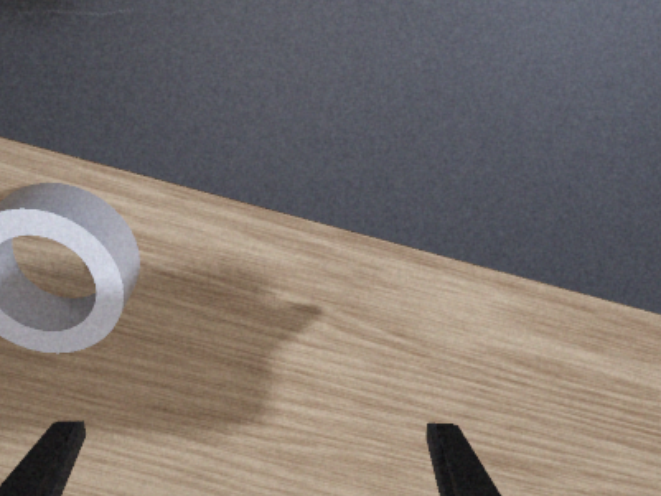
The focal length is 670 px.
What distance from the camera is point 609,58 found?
7.06 inches

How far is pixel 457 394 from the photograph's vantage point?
22.9cm

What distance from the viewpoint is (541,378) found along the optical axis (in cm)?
22.6

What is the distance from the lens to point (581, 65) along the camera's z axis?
180 mm

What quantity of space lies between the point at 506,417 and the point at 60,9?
18.9 centimetres

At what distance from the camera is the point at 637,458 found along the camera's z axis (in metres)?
0.24

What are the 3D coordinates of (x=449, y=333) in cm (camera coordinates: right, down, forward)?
(3.8, 2.8, 21.8)

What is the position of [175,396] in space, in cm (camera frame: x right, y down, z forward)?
(-5.4, 5.2, 23.0)

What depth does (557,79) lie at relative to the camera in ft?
0.60

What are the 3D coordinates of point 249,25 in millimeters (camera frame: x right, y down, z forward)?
(-21, -58, 174)

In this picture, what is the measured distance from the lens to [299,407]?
0.23 metres

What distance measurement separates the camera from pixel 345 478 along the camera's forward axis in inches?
9.73

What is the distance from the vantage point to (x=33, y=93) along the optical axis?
18.2 centimetres
